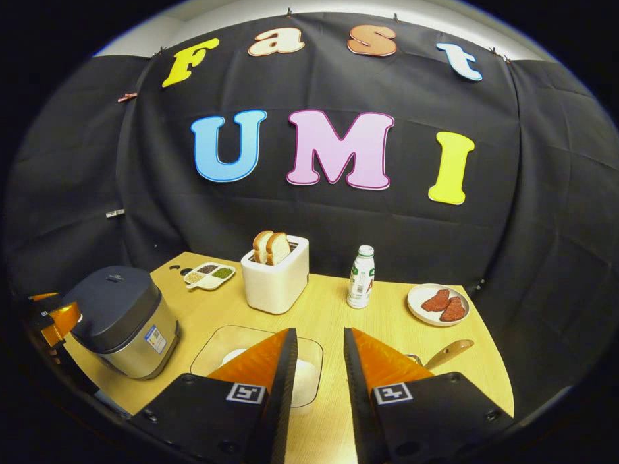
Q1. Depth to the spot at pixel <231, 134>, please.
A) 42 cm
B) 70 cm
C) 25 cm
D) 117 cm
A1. B) 70 cm

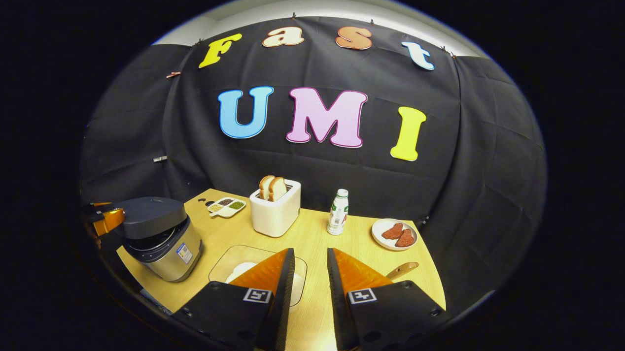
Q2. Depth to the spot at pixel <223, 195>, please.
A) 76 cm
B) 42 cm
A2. A) 76 cm

